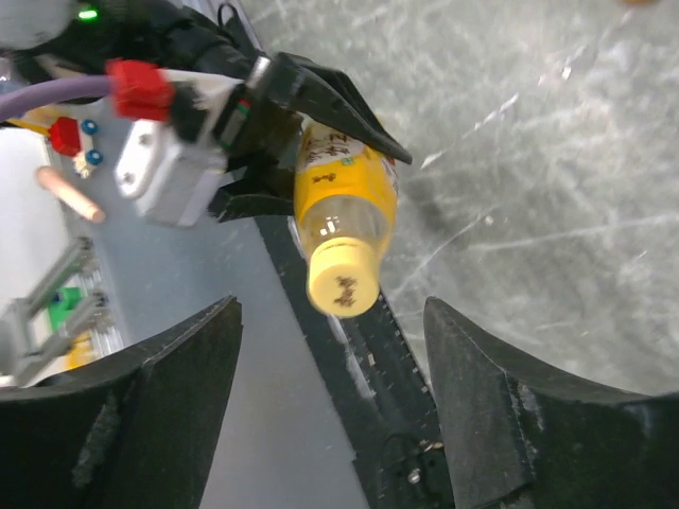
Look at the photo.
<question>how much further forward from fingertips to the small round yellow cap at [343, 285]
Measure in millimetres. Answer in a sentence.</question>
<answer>Measured along the approach axis, the fingertips are short of the small round yellow cap at [343, 285] by 18 mm.</answer>
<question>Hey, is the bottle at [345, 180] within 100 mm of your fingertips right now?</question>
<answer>Yes.</answer>
